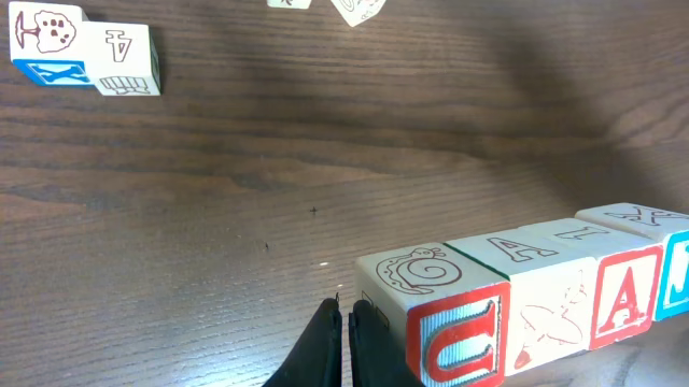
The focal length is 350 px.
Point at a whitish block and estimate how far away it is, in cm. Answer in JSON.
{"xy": [123, 68], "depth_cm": 17.8}
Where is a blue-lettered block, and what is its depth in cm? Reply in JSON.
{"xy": [51, 73], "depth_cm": 18.0}
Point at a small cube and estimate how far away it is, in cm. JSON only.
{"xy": [46, 25], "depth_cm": 17.0}
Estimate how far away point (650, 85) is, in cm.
36.9
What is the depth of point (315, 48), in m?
0.249
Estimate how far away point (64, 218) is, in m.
0.186
